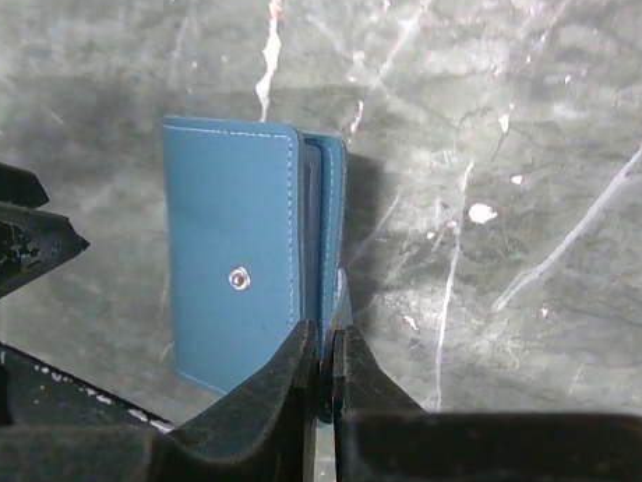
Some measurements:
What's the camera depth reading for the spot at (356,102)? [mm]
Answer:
Along the camera's viewing axis, the spot at (356,102) is 186 mm out.
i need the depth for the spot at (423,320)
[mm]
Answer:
The range from the camera to the spot at (423,320) is 192 mm.
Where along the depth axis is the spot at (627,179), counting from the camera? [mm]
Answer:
The depth of the spot at (627,179) is 155 mm.
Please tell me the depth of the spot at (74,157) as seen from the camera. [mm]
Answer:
Relative to the camera, the spot at (74,157) sits at a depth of 248 mm.
